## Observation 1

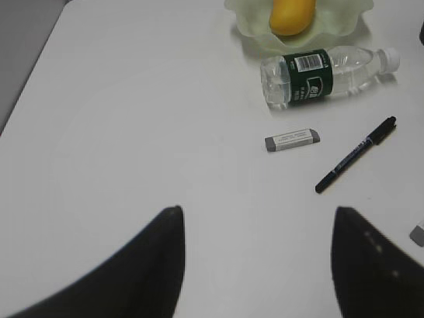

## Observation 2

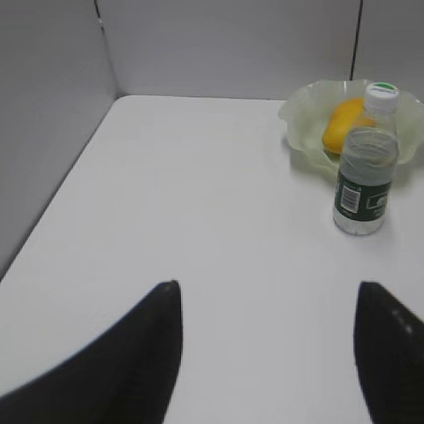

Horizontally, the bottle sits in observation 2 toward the right.
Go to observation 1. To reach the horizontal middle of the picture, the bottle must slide left.
